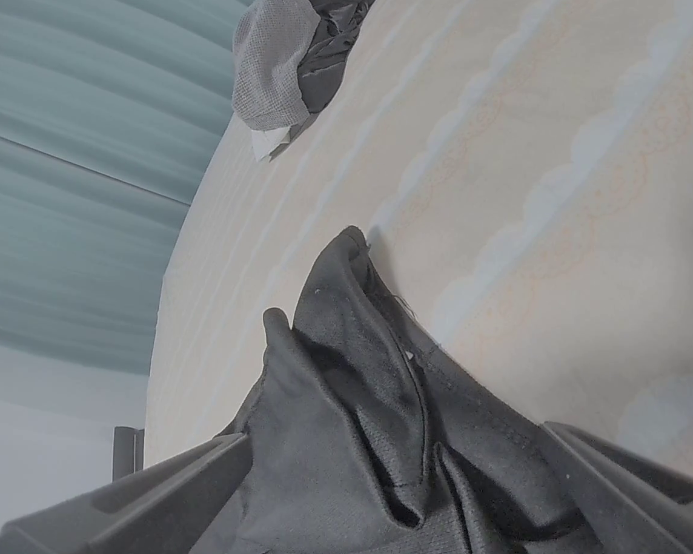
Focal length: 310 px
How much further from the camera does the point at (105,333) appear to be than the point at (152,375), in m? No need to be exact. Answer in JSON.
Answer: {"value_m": 0.95}
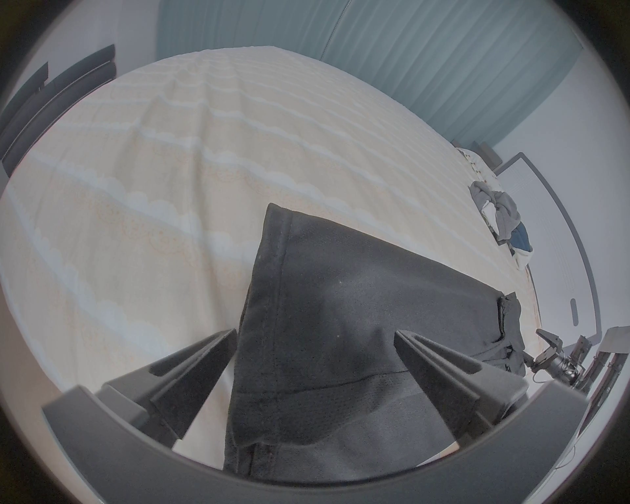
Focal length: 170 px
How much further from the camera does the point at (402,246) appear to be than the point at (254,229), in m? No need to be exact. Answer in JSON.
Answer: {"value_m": 0.06}
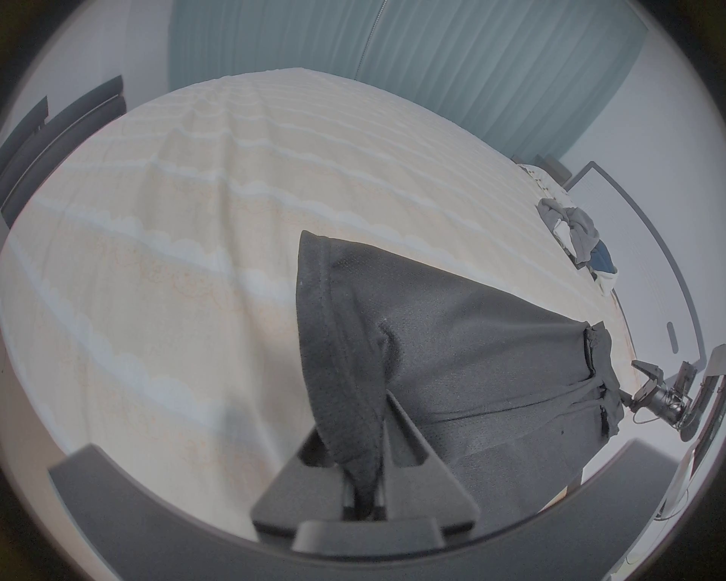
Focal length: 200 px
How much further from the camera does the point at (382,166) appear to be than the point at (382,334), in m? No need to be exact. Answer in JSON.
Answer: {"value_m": 0.09}
